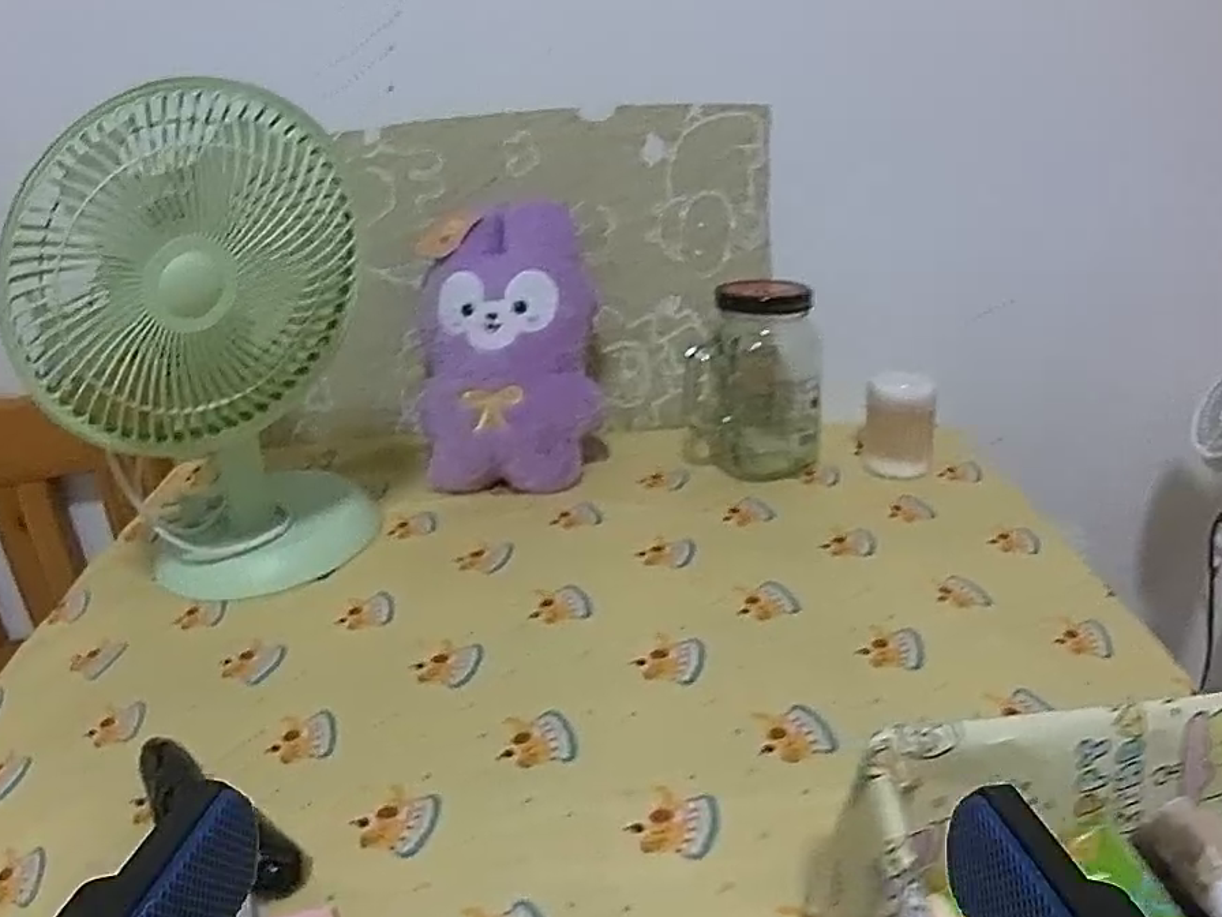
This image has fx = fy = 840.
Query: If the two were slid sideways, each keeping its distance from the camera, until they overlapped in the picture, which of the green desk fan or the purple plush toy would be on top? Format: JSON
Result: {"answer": "the green desk fan"}
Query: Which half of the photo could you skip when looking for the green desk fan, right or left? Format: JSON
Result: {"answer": "right"}
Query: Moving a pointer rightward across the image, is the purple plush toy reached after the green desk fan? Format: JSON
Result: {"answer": "yes"}
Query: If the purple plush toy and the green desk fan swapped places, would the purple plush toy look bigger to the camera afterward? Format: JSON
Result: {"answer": "yes"}
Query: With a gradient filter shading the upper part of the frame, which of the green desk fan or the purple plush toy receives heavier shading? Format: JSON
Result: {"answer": "the green desk fan"}
